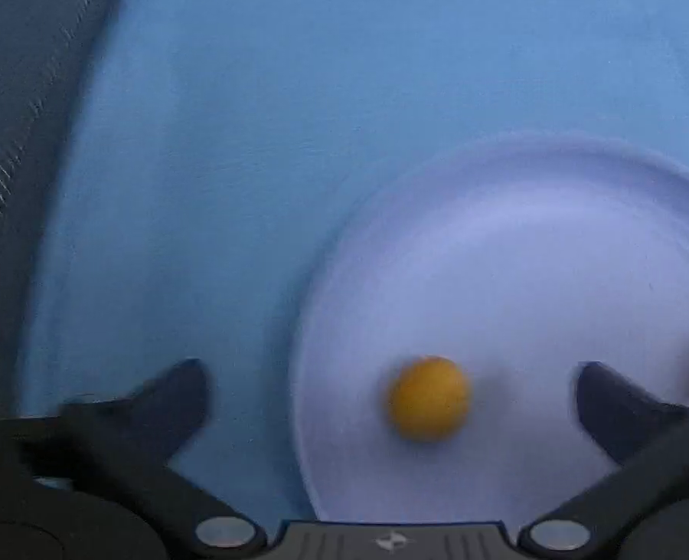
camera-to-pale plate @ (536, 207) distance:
8.8 inches.
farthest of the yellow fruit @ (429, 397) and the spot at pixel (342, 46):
The spot at pixel (342, 46).
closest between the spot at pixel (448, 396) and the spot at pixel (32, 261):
The spot at pixel (448, 396).
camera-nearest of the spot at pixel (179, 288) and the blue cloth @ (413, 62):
The spot at pixel (179, 288).
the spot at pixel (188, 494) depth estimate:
2.9 inches.
